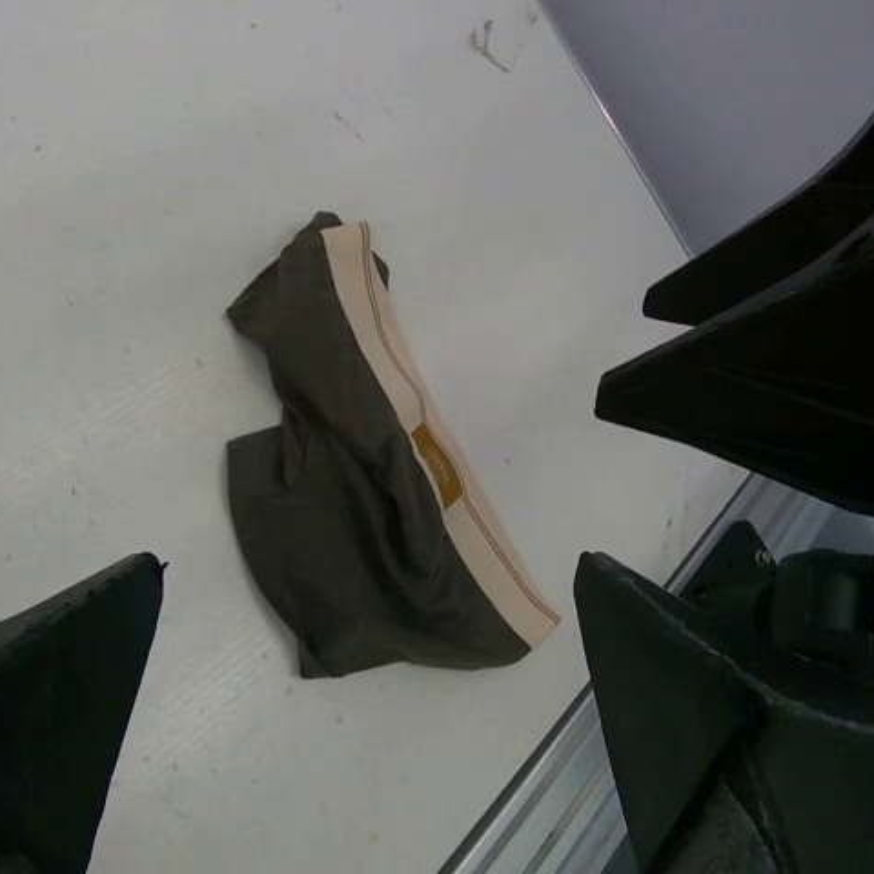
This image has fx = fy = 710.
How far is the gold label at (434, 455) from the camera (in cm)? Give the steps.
Physical size ≈ 5.7 cm
Edge pixels: (421, 425), (455, 501)
Apparent size = sqrt((455 - 421)^2 + (501 - 425)^2) = 83 px
Distance from the camera = focal length * physical size / apparent size = 710 * 5.7 / 83 = 48.8 cm
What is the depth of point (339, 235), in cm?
45.3
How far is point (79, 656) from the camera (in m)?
0.108
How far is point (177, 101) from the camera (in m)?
0.440
